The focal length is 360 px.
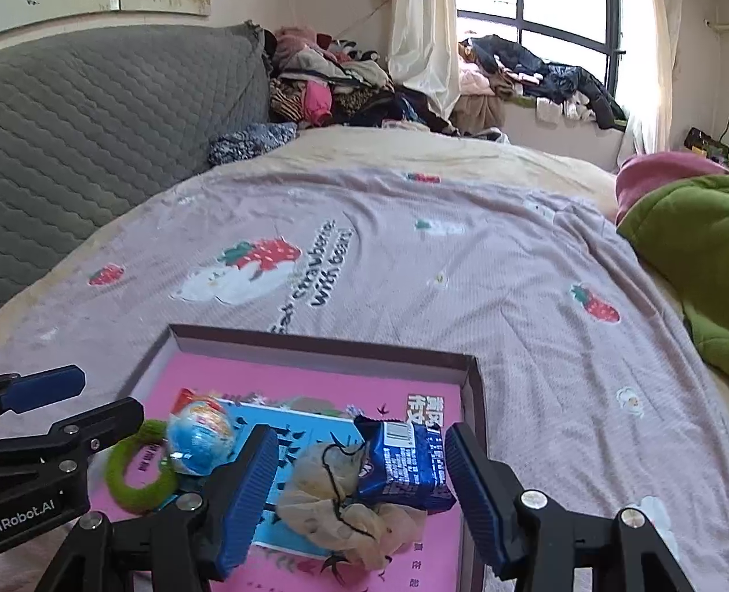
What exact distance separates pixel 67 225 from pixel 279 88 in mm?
1244

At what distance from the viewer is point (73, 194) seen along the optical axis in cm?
60.3

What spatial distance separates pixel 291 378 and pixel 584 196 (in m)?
0.896

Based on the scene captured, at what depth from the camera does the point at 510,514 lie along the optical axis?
2.69 inches

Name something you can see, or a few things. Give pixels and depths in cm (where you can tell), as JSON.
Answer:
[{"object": "red-and-blue snack packet", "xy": [200, 443], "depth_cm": 20.2}, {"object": "green fuzzy ring", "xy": [134, 480]}, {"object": "shallow box", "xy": [322, 345], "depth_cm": 30.9}, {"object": "beige scrunchie", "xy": [332, 508], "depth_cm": 16.7}, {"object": "blue packet", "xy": [404, 463], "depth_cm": 20.2}]

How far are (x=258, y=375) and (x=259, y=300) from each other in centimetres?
11.5

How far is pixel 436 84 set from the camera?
6.164 ft

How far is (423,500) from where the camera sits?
7.55 inches

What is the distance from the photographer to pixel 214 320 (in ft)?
1.222

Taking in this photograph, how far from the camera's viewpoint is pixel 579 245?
50.4cm

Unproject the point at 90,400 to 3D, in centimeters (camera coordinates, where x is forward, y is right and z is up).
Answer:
(27.0, -27.8, -9.6)

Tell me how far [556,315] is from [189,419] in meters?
0.379

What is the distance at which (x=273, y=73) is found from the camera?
1490mm

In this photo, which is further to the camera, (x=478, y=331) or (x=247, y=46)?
(x=247, y=46)

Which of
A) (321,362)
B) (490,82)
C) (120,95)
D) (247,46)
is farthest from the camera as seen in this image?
(490,82)

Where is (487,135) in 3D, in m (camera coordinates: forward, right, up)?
(1.915, 0.734, 0.989)

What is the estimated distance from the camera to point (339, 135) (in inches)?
51.06

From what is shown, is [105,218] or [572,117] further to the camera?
[572,117]
